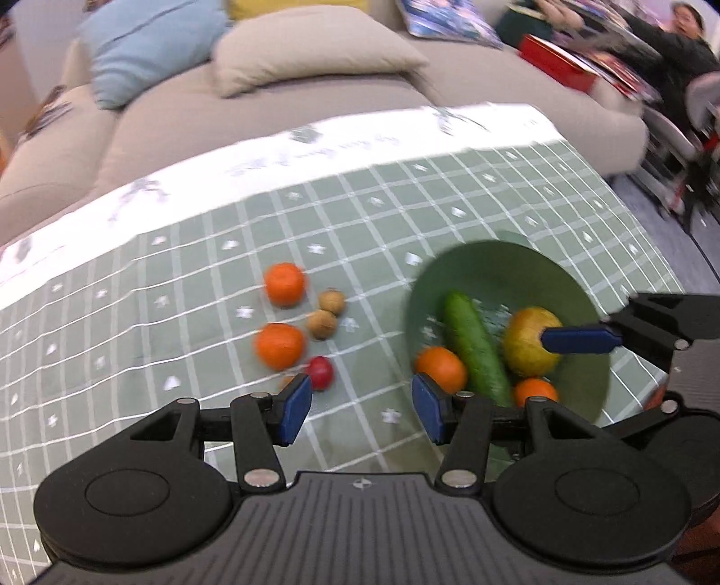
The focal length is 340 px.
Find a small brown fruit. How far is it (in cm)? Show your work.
Position in the image: (321, 321)
Edge pixels: (309, 331), (335, 317)
Size in pixels = sqrt((335 - 309)^2 + (331 - 317)^2) = 30 px
True size ≈ 2.7 cm
Distance = focal length * true size / size in pixels = 340 * 2.7 / 30 = 30.6 cm
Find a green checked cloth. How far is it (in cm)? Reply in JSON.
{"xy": [133, 305], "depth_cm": 31.9}
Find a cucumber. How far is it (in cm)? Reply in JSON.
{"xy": [468, 340], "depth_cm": 27.9}
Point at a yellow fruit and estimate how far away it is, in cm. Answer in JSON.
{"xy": [526, 356], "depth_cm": 26.1}
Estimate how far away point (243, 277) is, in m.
0.344
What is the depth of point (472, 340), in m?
0.278
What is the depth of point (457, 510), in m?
0.048
